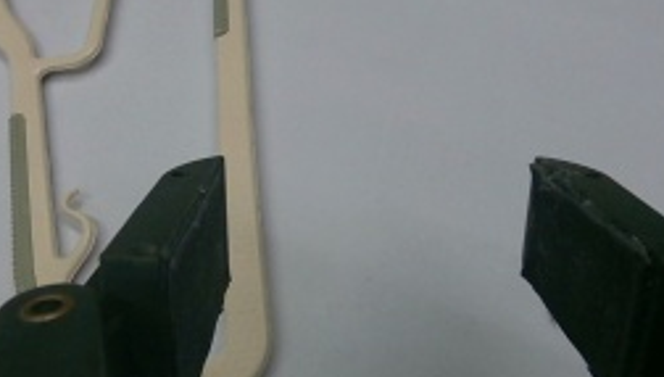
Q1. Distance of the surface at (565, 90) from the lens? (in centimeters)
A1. 21.3

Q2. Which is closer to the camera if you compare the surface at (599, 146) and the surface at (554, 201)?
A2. surface at (554, 201)

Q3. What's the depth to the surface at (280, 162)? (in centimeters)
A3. 19.6

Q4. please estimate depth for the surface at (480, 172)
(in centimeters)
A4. 19.1

